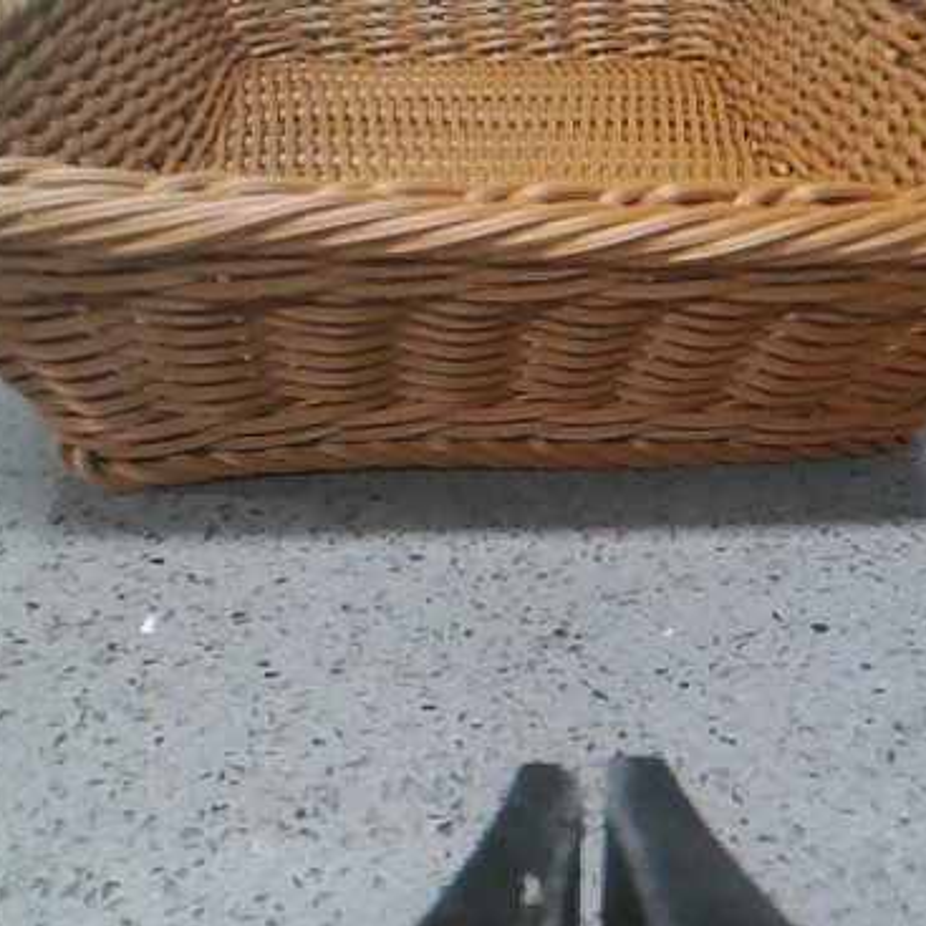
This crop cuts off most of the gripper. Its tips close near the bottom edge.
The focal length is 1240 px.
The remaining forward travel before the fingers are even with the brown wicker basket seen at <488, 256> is 9.1 centimetres.
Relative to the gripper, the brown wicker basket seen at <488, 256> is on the left.
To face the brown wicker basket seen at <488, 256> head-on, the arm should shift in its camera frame up.
